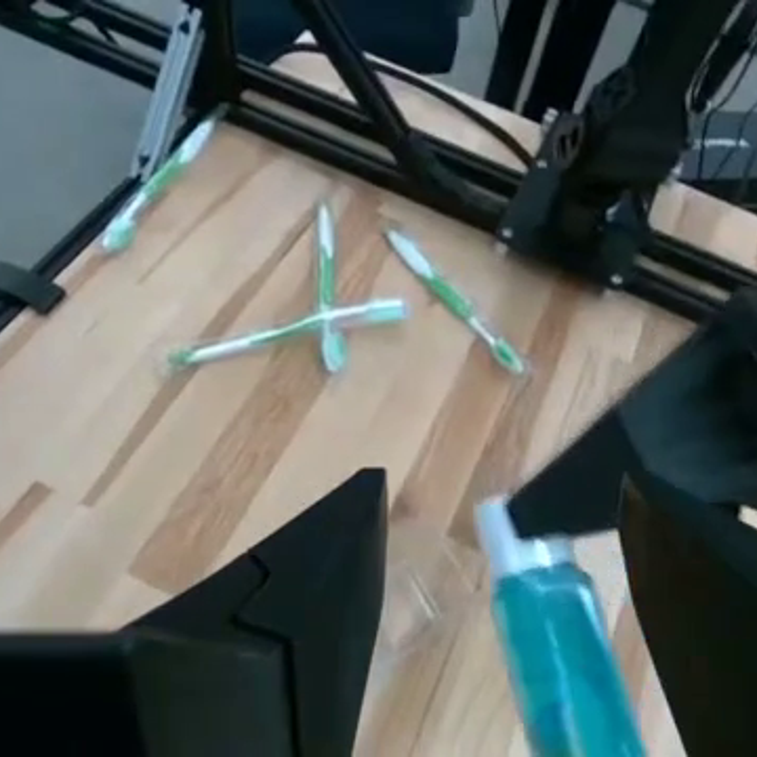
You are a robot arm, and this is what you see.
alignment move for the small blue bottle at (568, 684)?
right by 0.019 m and down by 0.065 m

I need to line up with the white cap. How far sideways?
right by 0.008 m

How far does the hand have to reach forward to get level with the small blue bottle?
0.026 m

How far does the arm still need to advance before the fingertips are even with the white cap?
0.046 m

